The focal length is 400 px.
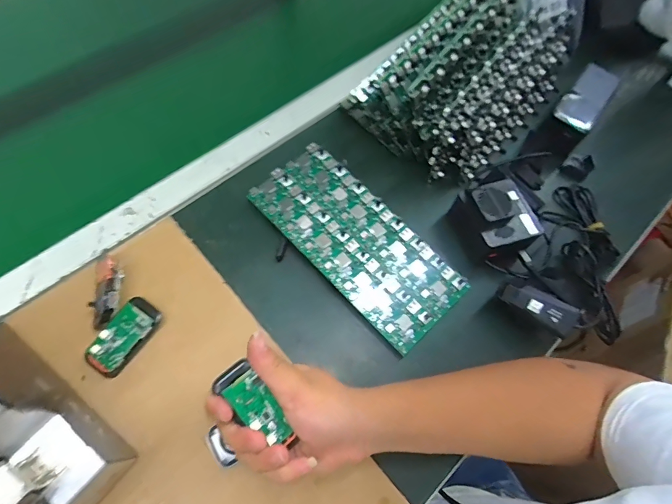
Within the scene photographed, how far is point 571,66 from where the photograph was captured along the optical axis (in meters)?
0.634

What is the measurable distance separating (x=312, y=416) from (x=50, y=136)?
0.625m

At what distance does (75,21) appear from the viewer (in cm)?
64.0

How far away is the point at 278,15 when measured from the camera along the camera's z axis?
3.026ft

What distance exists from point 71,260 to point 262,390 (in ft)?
0.903

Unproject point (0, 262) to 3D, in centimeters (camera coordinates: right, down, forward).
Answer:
(-50.3, 1.6, 59.5)

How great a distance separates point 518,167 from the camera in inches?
19.53

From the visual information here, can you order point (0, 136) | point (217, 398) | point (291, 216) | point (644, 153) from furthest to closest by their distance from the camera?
point (644, 153), point (0, 136), point (291, 216), point (217, 398)

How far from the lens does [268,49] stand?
36.74 inches

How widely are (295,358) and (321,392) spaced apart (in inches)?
4.69

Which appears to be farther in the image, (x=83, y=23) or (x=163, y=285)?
(x=83, y=23)

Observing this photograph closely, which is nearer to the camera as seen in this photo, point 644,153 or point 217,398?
point 217,398

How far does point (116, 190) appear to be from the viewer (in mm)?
687

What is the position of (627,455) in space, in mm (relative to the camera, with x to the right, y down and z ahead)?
(216, 152, 300)

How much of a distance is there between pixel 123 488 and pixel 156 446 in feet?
0.127

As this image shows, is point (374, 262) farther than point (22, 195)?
No

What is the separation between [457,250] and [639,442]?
253 millimetres

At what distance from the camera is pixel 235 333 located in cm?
41.2

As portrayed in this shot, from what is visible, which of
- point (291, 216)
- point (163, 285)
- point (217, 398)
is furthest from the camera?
point (291, 216)

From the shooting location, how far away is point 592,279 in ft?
1.518

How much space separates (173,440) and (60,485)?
9.9 cm

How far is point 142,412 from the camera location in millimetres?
369

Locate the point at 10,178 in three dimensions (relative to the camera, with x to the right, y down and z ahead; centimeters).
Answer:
(-48.8, -10.9, 59.9)
